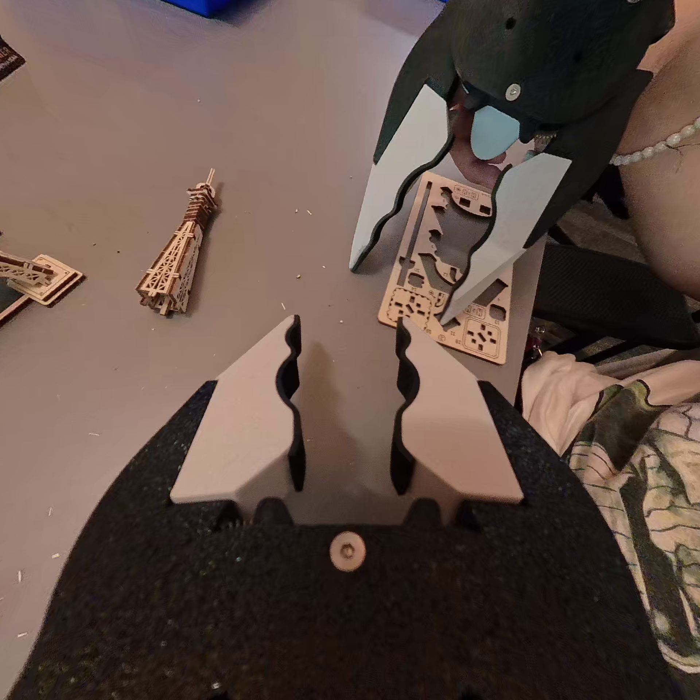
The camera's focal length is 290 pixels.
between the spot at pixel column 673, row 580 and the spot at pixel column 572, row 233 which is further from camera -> the spot at pixel column 572, row 233
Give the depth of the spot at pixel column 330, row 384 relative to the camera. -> roughly 173 mm
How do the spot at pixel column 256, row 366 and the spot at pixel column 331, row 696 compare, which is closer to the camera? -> the spot at pixel column 331, row 696
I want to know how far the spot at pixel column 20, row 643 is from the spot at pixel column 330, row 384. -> roughly 158 mm
